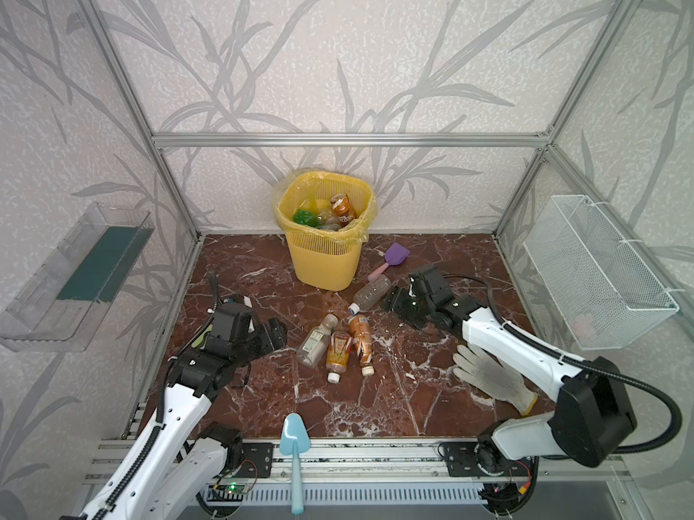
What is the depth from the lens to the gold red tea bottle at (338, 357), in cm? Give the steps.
Actual span ≈ 14.5 cm
Edge pixels: (333, 384), (342, 330)
Apparent span = √((342 − 333)² + (384 − 330)²) = 55 px
Focal length ≈ 320 px
Distance from the camera = focal length × actual span ÷ apparent span = 320 × 14.5 ÷ 55 = 84.4 cm
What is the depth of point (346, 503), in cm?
70.2
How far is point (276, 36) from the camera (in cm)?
78.6
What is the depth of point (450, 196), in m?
1.174
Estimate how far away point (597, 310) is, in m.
0.790
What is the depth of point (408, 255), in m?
1.153
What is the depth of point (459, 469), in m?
0.734
